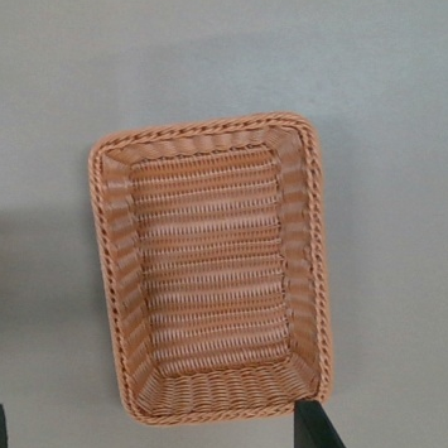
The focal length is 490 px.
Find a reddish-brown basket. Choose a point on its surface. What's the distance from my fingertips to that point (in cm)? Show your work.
Where the fingertips would meet: pixel (151, 410), depth ≈ 16.4 cm
Reddish-brown basket: pixel (210, 212), depth ≈ 58.4 cm
Ahead = object depth - fingertip depth = 58.4 - 16.4 = 42.0 cm
Right of the fingertips ≈ 4.3 cm
Down from the fingertips ≈ -8.4 cm
Straight-line distance = √(ahead² + right² + down²) = √(42.0² + 4.3² + (-8.4)²) = 43.0 cm
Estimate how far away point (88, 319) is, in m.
0.618
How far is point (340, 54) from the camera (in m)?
0.549
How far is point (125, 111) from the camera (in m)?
0.571
